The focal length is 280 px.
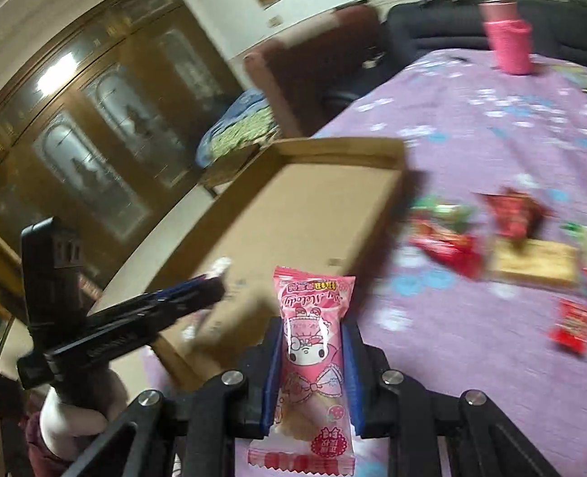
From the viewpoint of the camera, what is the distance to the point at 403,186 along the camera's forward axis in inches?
10.14

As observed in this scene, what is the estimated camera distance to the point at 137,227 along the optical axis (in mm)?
2803

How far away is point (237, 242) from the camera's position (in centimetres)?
32.9

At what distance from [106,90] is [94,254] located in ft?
5.799

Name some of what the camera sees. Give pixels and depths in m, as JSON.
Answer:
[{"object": "pink snack packet", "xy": [312, 370], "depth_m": 0.097}, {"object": "purple flowered counter", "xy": [495, 145], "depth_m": 0.241}]

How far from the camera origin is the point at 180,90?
2.623 metres

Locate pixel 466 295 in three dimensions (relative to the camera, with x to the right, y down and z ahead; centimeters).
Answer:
(12.4, 4.0, 17.0)

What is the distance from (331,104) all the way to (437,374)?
4.718 feet

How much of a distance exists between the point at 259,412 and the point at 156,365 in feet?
0.888

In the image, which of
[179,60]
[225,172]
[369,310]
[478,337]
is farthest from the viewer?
[179,60]

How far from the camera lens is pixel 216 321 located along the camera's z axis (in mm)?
261

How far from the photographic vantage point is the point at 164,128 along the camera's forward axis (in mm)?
2677

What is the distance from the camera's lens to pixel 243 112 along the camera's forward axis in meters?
2.280

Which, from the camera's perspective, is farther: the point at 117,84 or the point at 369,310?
the point at 117,84

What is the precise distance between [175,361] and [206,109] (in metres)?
3.222

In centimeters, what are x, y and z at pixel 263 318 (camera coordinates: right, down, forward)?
(-2.7, 7.1, 23.9)

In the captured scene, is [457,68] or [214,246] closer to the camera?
[214,246]

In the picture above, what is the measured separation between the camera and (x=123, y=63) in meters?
2.098
